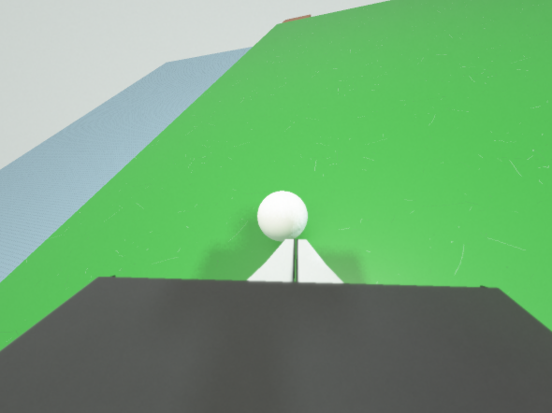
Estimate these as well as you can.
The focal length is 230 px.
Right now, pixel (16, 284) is 295mm from the gripper tips.
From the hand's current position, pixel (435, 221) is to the right.
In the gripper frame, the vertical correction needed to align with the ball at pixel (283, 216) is 4mm up.
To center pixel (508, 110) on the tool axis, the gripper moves 219mm right and 80mm up.
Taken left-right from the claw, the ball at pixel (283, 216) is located 10mm left.
